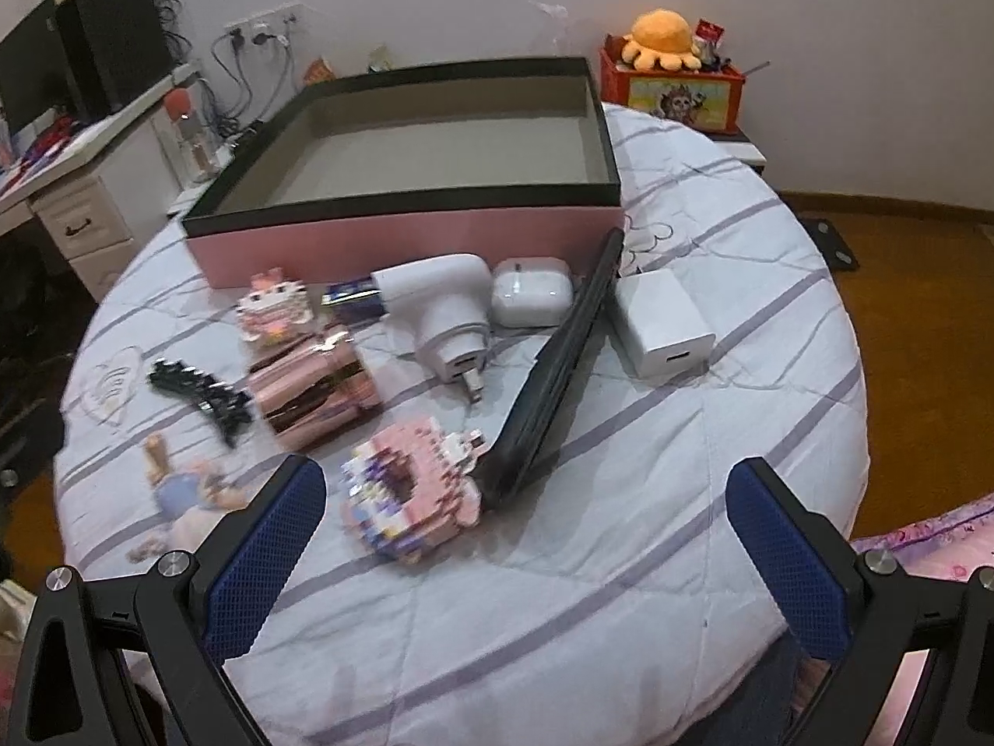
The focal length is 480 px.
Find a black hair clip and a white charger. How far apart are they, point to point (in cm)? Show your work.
Black hair clip: at (226, 405), depth ≈ 21.5 cm
White charger: at (663, 331), depth ≈ 21.8 cm
Difference in the image plane ≈ 22.4 cm
Depth difference = 21.8 - 21.5 = 0.3 cm
Distance = √(difference in the image plane² + depth difference²) = √(22.4² + 0.3²) = 22.4 cm
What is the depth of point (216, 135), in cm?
113.1
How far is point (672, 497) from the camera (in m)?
0.180
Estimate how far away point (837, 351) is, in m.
0.223
